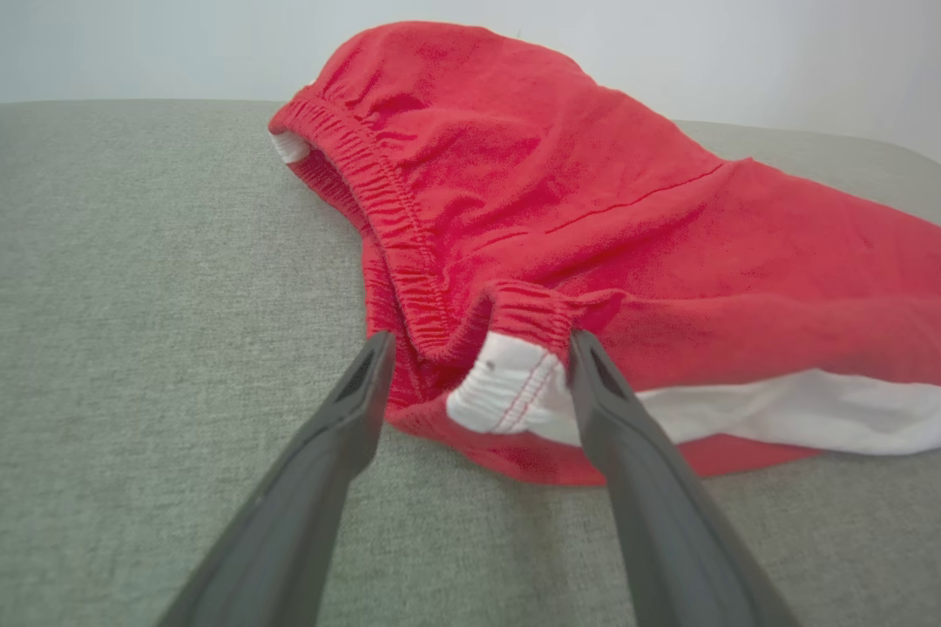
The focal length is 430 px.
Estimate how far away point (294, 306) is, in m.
0.16
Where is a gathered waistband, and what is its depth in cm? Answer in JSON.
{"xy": [391, 226], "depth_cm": 15.2}
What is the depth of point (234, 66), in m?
0.42
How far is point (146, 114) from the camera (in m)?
0.27
